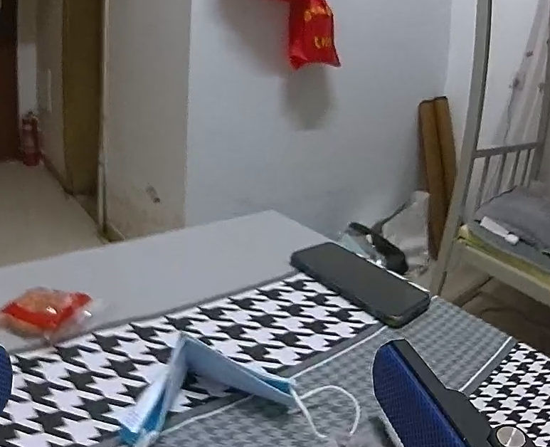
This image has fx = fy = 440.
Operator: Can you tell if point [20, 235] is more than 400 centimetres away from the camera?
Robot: nope
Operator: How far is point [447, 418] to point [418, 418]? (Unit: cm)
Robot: 1
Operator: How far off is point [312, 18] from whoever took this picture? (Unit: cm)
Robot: 141
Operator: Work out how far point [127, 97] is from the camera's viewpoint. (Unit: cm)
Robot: 171
